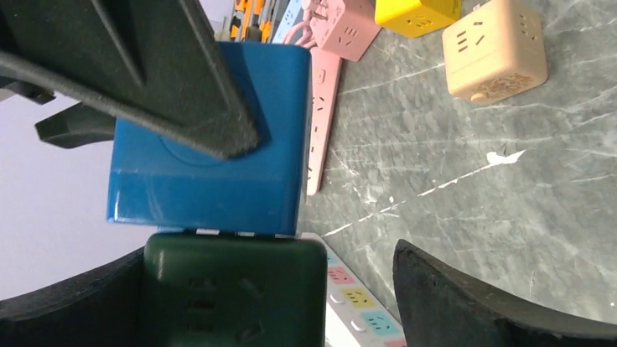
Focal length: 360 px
1. From the camera's view, to reach the tan cube plug, which way must the white power strip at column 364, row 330 travel horizontally?
right
2. If the blue cube at column 181, row 189 stays put, which way does the tan cube plug go to reach it, right or left?
left
3. The tan cube plug remains still. In the picture, must the white power strip travel down or up to get to it?
up
4. Toward the white power strip in the image: is the blue cube at column 181, row 189 moved up or down?
down
